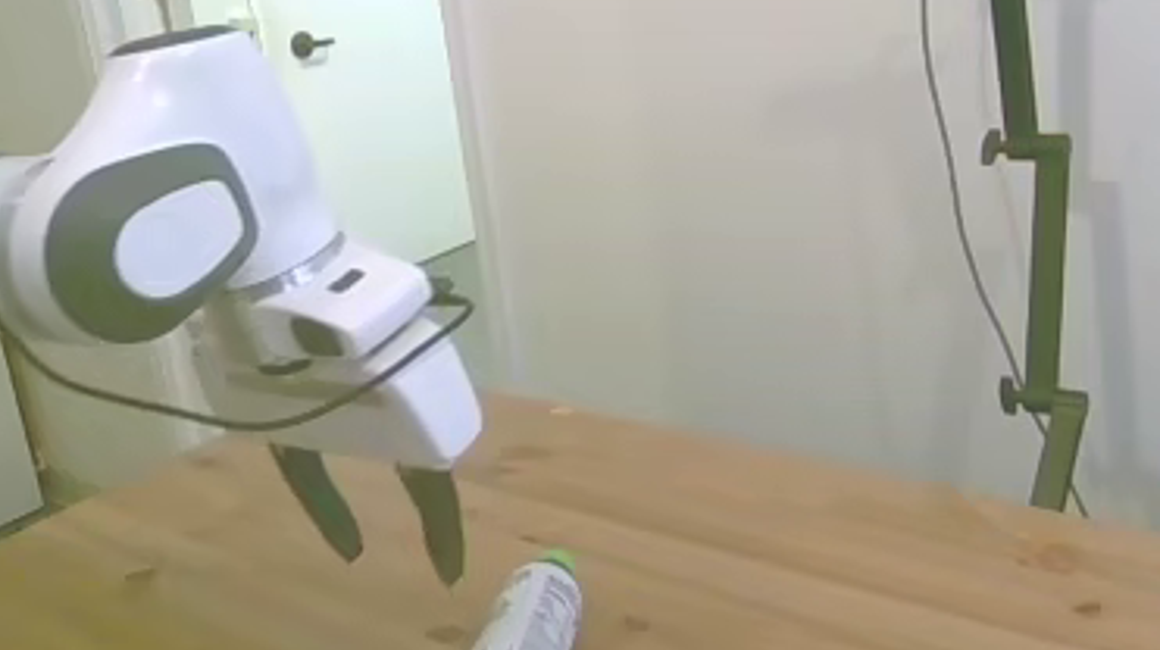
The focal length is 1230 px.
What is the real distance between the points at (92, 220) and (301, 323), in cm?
12.9
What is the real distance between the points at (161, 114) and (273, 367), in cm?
16.3
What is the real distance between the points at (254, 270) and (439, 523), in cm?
18.9
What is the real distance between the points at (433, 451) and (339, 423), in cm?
7.0
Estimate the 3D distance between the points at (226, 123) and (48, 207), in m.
0.098
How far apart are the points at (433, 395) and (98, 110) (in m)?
0.221
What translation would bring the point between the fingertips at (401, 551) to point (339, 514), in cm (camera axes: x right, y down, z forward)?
-4.1, -2.1, 1.2
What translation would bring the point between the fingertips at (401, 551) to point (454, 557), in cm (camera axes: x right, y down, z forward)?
3.6, -0.5, -3.3
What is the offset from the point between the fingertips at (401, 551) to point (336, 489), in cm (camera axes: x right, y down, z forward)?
-4.3, -3.7, 1.0
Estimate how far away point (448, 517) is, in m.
0.725
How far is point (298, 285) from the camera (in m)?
0.654
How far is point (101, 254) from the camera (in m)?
0.554
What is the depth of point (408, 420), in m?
0.661
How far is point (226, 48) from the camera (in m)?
0.625
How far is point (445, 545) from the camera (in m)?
0.726
